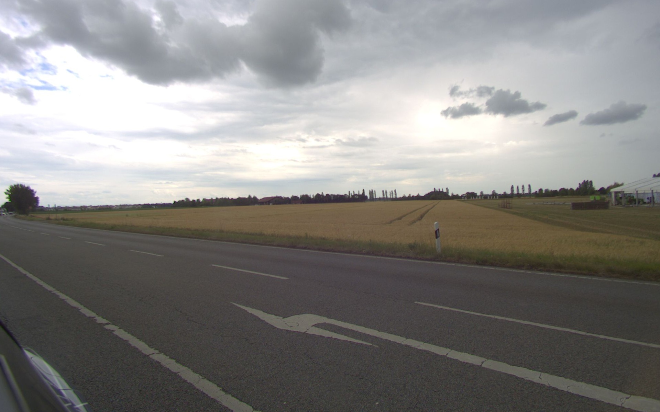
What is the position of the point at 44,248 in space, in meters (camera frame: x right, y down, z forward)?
(-12.28, 1.87, 15.03)

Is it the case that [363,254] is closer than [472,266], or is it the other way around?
[472,266]

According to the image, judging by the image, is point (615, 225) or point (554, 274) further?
point (615, 225)

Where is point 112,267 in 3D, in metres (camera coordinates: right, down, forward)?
(-5.83, 1.68, 9.41)

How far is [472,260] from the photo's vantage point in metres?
9.08

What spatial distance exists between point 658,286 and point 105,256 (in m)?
14.7

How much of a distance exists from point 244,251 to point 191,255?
1.86 meters

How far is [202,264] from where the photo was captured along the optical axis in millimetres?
9755

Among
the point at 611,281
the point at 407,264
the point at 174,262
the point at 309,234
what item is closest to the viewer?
the point at 611,281

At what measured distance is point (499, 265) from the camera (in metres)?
8.50

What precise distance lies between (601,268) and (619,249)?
556 cm

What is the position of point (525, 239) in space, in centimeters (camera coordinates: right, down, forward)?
(869, 148, 1487)

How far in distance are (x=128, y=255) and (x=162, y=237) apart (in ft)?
29.6

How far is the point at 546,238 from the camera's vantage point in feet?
47.6

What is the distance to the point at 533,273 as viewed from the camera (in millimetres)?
7511

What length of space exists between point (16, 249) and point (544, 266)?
19.8 meters

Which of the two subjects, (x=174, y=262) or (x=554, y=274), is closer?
(x=554, y=274)

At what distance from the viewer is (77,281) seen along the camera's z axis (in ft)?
24.5

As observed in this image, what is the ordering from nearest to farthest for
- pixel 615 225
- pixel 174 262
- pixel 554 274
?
pixel 554 274 < pixel 174 262 < pixel 615 225

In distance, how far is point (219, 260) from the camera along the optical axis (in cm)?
1046

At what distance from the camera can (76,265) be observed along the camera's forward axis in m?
9.90

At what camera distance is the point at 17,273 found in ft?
28.6

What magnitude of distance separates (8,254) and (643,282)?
63.3ft
